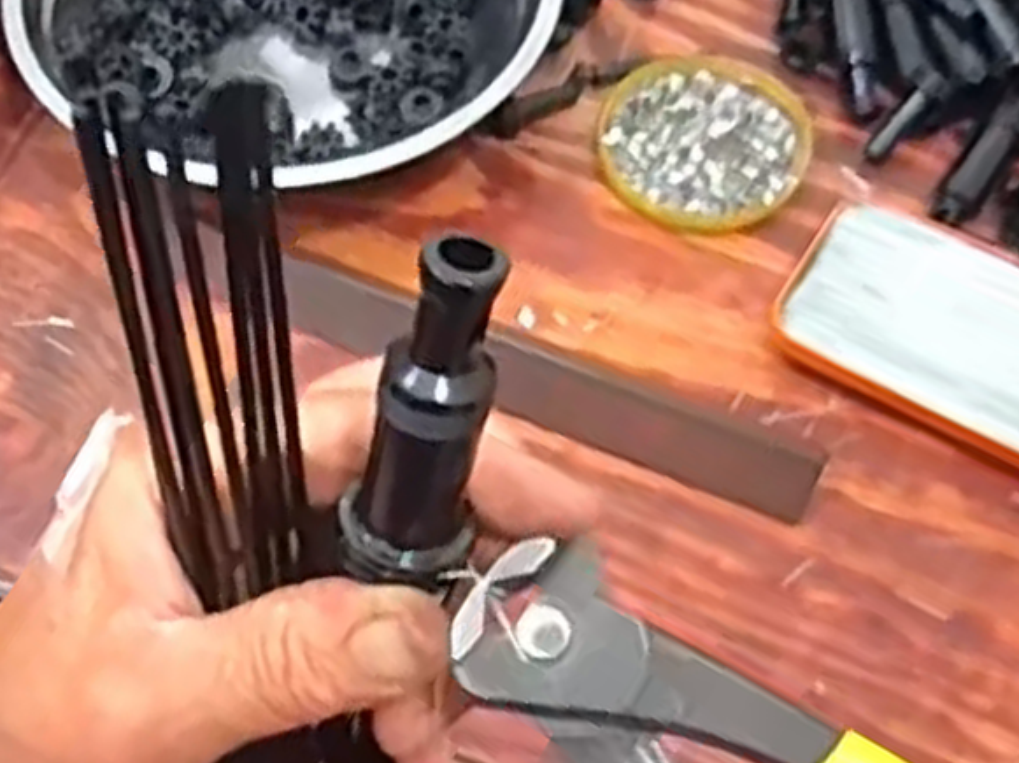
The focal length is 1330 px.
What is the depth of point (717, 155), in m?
0.55
